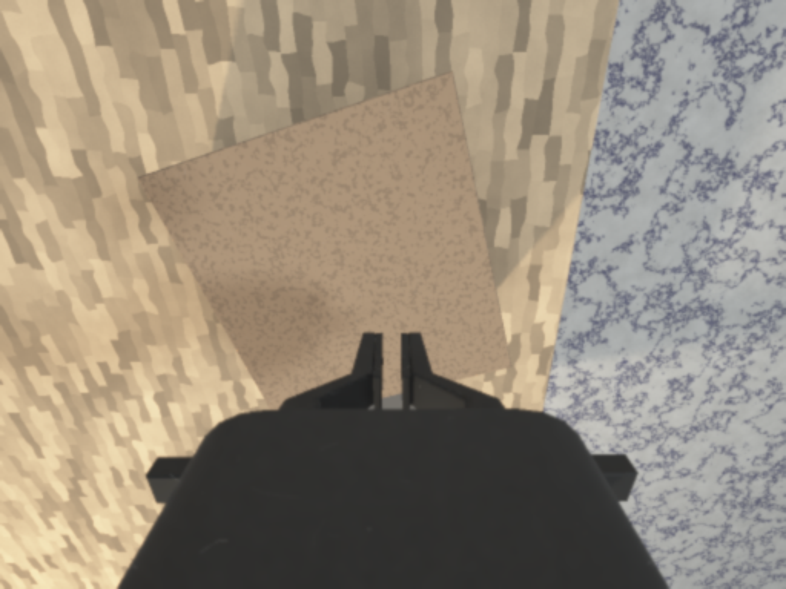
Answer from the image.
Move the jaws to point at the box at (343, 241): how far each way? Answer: Left by 2.6 cm, up by 1.4 cm
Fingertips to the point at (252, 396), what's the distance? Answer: 27.3 cm
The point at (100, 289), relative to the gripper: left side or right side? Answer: Left
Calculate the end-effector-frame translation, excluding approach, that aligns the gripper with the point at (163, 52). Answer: Left by 14.4 cm, up by 11.1 cm
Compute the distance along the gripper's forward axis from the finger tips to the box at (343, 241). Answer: 8.3 cm
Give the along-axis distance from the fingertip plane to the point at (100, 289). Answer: 17.0 cm
